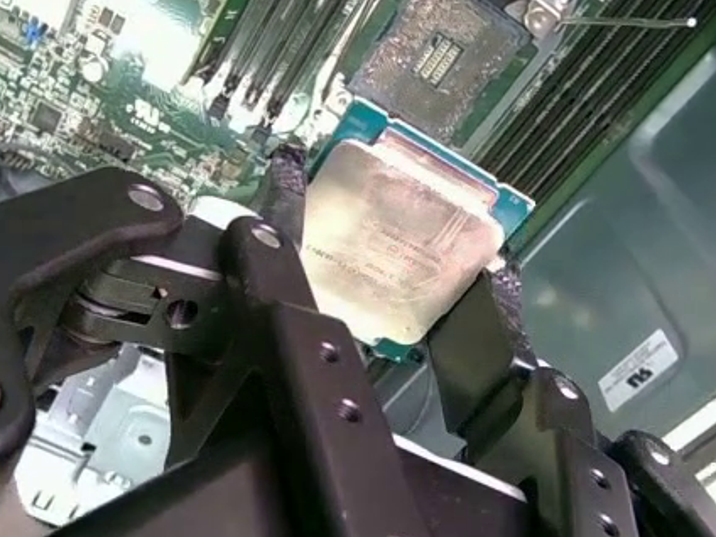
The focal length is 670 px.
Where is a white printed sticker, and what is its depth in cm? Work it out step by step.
Pixel: (654, 355)
Opposite edges: (605, 398), (669, 343)
Span in pixels = √((669 - 605)² + (398 - 343)²) = 84 px
True span ≈ 2.9 cm
Depth = focal length × true span / span in pixels = 670 × 2.9 / 84 = 23.1 cm
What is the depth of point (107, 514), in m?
0.06
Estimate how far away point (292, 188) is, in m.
0.13
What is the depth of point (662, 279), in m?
0.24
